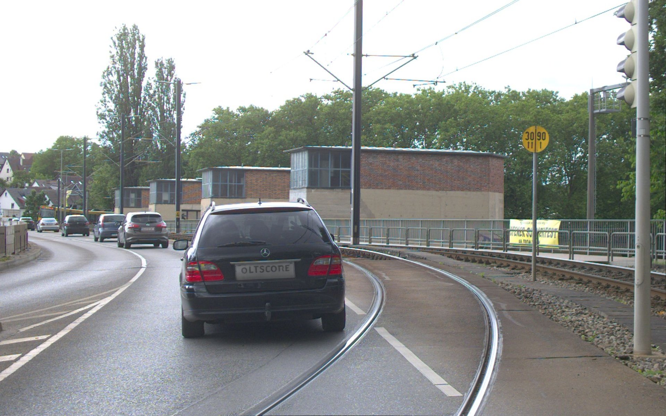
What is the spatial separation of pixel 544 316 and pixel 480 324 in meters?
1.31

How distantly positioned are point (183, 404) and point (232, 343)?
292 cm

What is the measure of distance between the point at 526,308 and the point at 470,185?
189 feet

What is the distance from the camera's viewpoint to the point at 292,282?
442 inches

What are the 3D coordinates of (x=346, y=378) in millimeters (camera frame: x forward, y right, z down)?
(10328, 137, 1504)

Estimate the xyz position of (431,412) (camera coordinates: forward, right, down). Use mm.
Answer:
(8652, 732, 1505)

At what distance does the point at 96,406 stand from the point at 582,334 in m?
6.70

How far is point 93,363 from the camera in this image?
11.9 metres

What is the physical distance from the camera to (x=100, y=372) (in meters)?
11.2

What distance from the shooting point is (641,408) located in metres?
8.52

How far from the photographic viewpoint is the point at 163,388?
10026 mm

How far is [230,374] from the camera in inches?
426

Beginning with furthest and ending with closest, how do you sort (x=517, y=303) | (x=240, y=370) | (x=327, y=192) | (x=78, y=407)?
(x=327, y=192)
(x=517, y=303)
(x=240, y=370)
(x=78, y=407)

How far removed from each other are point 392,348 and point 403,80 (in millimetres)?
29020

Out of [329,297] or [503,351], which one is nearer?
[329,297]

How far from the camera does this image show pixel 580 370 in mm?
10534

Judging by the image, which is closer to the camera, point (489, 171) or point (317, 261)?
point (317, 261)

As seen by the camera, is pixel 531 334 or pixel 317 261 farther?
pixel 531 334

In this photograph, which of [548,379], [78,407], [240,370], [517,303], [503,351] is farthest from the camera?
[517,303]

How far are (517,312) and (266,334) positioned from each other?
5.87 m

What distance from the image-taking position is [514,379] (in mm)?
9879

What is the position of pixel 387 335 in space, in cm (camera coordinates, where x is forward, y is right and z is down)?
(1387, 66, 153)

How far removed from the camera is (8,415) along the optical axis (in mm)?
9020
